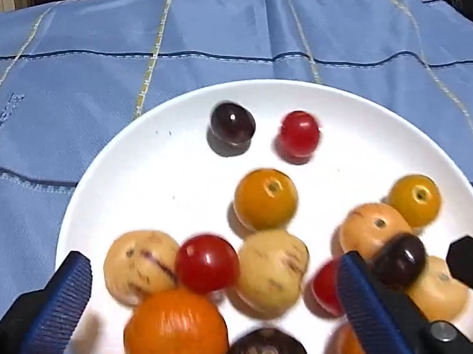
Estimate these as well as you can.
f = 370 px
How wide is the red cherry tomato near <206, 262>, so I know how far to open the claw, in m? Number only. 0.03
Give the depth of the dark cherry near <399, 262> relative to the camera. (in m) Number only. 0.15
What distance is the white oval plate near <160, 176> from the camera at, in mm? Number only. 235
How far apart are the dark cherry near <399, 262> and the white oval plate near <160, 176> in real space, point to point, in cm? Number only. 15
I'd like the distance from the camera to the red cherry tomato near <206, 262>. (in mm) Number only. 154
